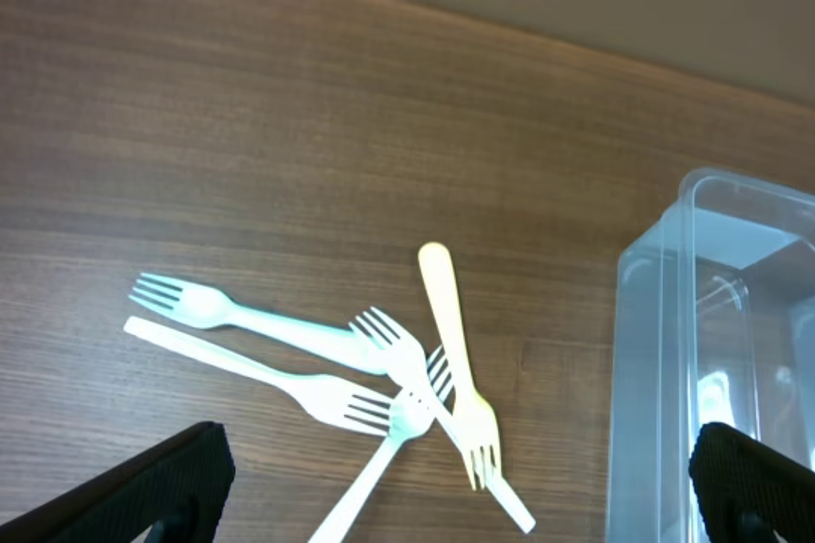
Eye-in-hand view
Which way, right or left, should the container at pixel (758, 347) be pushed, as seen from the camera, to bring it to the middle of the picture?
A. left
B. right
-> A. left
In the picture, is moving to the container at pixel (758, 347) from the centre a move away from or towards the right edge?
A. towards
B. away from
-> A. towards
